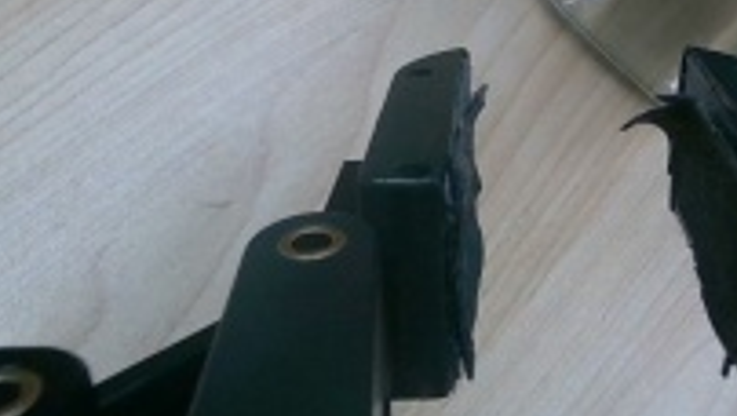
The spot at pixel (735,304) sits 8.3 cm from the camera.
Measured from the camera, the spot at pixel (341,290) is 7.2 cm away.
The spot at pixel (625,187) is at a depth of 22.0 cm.
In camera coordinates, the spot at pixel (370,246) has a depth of 7.7 cm.
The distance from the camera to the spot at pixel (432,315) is 8.4 cm.
